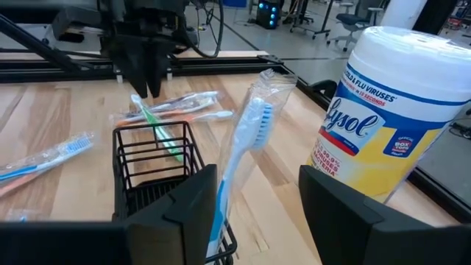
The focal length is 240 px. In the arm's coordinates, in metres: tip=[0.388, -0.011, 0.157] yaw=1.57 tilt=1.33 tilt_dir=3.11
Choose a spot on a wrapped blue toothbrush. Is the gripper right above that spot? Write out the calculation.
Wrapped blue toothbrush: pixel (246, 136)
Going straight down, the gripper lands: below the image
Offset right in the image ≈ -0.004 m
Offset up in the image ≈ 0.031 m
Image right, in the arm's axes = (cos(yaw), sin(yaw)) = (cos(1.57), sin(1.57)) = (0.001, 1.000)
Image up, in the arm's axes = (-sin(yaw), cos(yaw)) = (-1.000, 0.001)
Move = offset right · image right + offset up · image up = -0.004 · (0.001, 1.000) + 0.031 · (-1.000, 0.001) = (-0.031, -0.004) m
Target = tip + move = (0.388, -0.011) + (-0.031, -0.004) = (0.357, -0.015) m
Distance to move = √((-0.031)² + (-0.004)²) = 0.031 m
Lined up (within 0.02 m)? 0.031 ≥ 0.02, so no
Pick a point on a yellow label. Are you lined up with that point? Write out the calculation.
Yellow label: pixel (389, 126)
Going straight down, the gripper lands: below the image
Offset right in the image ≈ 0.128 m
Offset up in the image ≈ 0.096 m
Image right, in the arm's axes = (cos(yaw), sin(yaw)) = (cos(1.57), sin(1.57)) = (0.001, 1.000)
Image up, in the arm's axes = (-sin(yaw), cos(yaw)) = (-1.000, 0.001)
Move = offset right · image right + offset up · image up = 0.128 · (0.001, 1.000) + 0.096 · (-1.000, 0.001) = (-0.096, 0.128) m
Target = tip + move = (0.388, -0.011) + (-0.096, 0.128) = (0.292, 0.117) m
Distance to move = √((-0.096)² + 0.128²) = 0.160 m
Lined up (within 0.02 m)? 0.160 ≥ 0.02, so no
